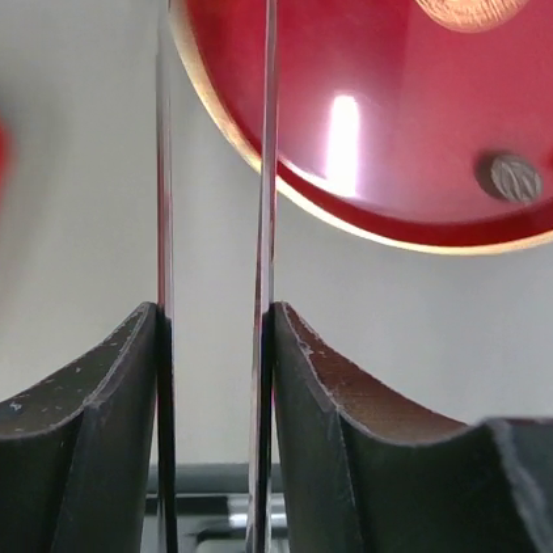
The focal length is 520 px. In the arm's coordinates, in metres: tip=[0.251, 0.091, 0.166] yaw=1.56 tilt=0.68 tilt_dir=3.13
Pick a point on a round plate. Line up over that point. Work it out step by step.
Round plate: pixel (443, 47)
Where the gripper would land: (218, 228)
Gap right in the picture ≈ 0.118 m
Gap up in the picture ≈ 0.099 m
Picture right, in the arm's axes = (cos(yaw), sin(yaw)) = (cos(1.56), sin(1.56)) = (0.011, 1.000)
Picture up, in the arm's axes = (-sin(yaw), cos(yaw)) = (-1.000, 0.011)
Move = gap right × picture right + gap up × picture up = 0.118 × (0.011, 1.000) + 0.099 × (-1.000, 0.011) = (-0.098, 0.119) m
New position = tip + move = (0.251, 0.091) + (-0.098, 0.119) = (0.153, 0.210) m
Distance to move = √((-0.098)² + 0.119²) = 0.154 m
Lined up to begin with (within 0.02 m)? 0.154 ≥ 0.02, so no
